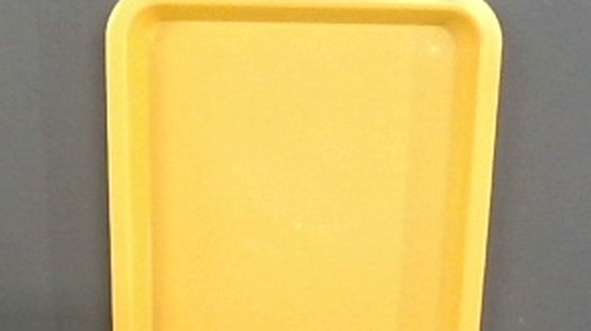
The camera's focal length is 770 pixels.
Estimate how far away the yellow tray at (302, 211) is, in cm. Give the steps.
True size ≈ 26.6 cm
Edge pixels: (109, 213), (488, 219)
Size in pixels = √((488 - 109)² + (219 - 213)²) = 379 px
Depth = focal length · true size / size in pixels = 770 · 26.6 / 379 = 54.0 cm
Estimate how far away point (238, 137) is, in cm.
55.1
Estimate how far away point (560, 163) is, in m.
0.554
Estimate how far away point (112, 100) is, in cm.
52.3
